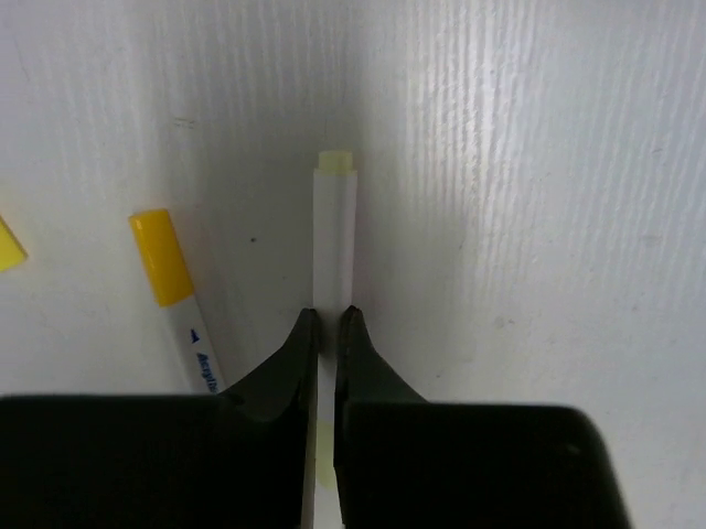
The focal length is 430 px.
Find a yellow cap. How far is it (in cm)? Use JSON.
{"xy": [158, 245], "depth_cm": 13.9}
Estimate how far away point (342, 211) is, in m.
0.13
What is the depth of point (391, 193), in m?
0.14
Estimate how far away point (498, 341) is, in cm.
15.1
